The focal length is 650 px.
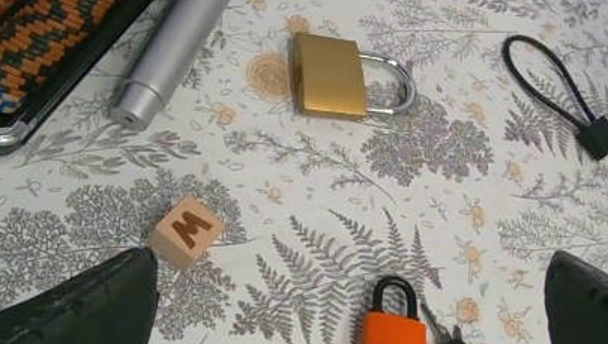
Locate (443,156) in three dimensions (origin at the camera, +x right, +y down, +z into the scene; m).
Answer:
(0.111, -0.012, 0.505)

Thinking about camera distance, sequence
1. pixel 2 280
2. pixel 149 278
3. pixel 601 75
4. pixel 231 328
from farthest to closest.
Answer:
pixel 601 75
pixel 231 328
pixel 2 280
pixel 149 278

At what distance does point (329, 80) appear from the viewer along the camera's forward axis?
1.561 ft

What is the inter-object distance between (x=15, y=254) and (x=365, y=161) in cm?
23.8

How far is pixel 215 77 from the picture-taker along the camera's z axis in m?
0.465

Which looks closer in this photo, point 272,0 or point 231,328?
point 231,328

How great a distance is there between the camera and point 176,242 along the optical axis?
0.374m

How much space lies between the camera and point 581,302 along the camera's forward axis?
0.387ft

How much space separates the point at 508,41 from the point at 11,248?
44.4 cm

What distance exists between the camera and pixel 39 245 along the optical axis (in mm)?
379

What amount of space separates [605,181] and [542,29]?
6.38 inches

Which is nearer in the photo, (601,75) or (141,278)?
(141,278)

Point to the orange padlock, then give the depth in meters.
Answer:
[392, 334], 0.403 meters

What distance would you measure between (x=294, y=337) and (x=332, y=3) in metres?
0.274

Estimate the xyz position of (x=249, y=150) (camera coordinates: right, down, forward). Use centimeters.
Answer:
(-3.6, -1.4, 45.0)

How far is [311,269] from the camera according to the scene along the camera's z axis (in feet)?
1.405

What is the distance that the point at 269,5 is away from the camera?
20.00 inches

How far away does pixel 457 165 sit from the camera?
506mm
